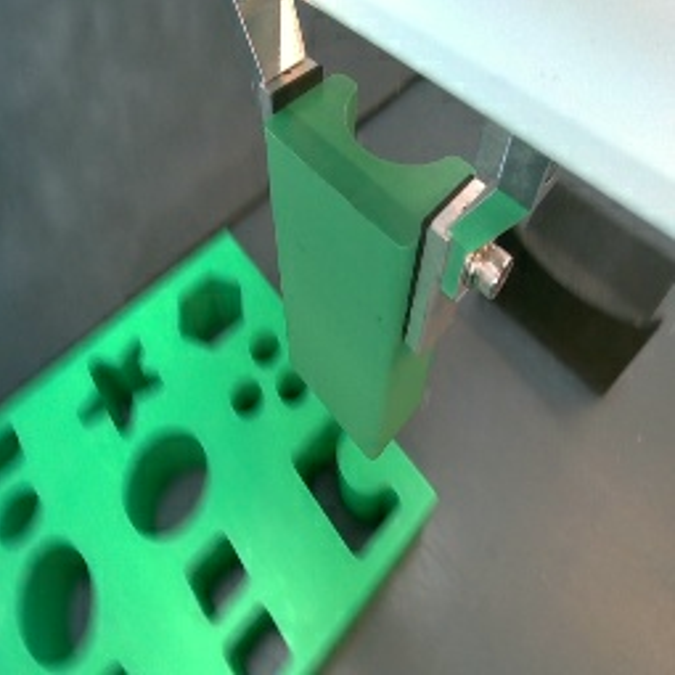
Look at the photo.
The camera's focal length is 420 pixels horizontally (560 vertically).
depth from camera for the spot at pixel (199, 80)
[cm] Roughly 39.1 centimeters.
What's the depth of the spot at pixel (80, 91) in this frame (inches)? Roughly 13.5 inches.
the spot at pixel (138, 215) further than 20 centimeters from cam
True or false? True.
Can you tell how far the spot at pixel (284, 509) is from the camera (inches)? Roughly 9.8 inches.
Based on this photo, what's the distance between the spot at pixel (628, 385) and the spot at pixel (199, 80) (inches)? Roughly 16.9 inches.
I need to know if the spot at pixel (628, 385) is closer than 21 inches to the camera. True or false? True.
